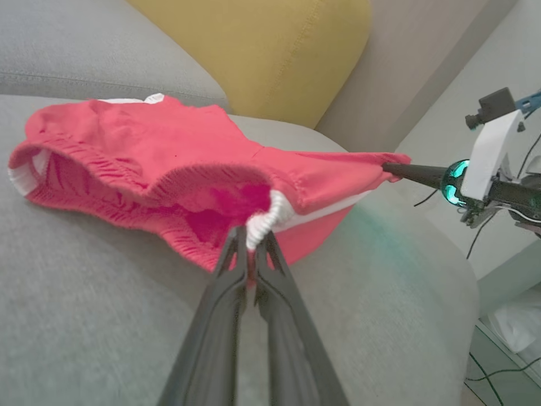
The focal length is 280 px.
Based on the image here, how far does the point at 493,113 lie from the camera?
26.9 cm

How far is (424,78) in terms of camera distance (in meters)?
0.737

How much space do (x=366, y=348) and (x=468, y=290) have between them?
0.894 feet

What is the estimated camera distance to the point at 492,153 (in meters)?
0.242

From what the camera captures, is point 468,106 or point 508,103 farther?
point 468,106

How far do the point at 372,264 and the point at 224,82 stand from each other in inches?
22.92

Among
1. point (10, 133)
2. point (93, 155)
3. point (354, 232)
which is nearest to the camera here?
point (93, 155)

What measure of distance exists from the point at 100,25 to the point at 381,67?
2.259 ft

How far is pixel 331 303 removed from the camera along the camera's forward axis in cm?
23.5

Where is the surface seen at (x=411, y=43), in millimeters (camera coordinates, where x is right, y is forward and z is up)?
(357, 728, 407)

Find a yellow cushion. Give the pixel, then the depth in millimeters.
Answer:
(273,51), 624 millimeters

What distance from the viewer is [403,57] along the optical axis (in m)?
0.743

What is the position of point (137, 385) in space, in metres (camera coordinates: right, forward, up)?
(-0.065, 0.125, -0.090)

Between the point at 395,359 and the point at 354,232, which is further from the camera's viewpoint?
the point at 354,232

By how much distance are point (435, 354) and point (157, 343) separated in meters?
0.263

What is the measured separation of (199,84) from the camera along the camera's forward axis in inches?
24.15

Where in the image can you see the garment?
(144, 146)

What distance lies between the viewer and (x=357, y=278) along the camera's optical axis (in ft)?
0.923

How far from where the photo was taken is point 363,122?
32.74 inches
